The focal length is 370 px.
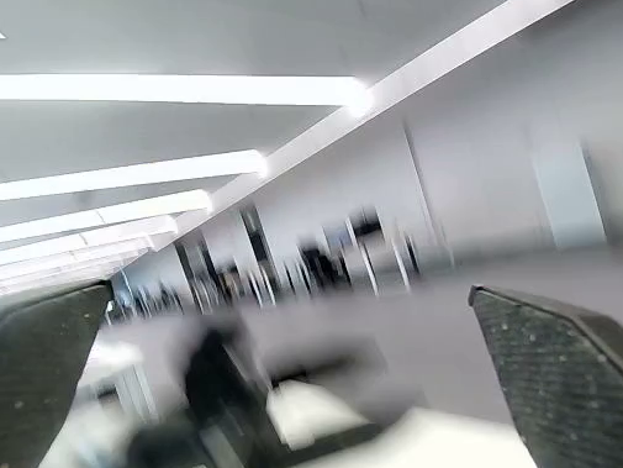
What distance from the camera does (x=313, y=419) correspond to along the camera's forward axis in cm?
16.8

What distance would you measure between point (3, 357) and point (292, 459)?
139 mm

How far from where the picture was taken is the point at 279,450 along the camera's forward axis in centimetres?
16.4

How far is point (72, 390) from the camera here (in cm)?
7.4

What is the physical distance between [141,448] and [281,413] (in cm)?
7.2

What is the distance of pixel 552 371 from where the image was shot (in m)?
0.065

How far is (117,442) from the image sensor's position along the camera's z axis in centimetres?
17.4

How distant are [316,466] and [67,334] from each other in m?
0.132

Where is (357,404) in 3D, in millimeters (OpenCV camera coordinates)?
(21, 80, 170)

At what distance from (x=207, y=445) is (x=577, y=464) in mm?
160

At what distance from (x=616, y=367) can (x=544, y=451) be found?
25mm

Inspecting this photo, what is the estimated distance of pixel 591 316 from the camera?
0.208 ft

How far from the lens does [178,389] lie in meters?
0.179

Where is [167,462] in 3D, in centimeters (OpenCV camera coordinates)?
(-7.1, 11.3, 17.3)

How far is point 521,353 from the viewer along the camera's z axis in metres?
0.074

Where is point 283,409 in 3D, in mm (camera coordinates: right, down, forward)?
(-14, 85, 173)

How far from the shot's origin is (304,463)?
0.161m

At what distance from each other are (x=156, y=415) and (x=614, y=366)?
0.197 meters
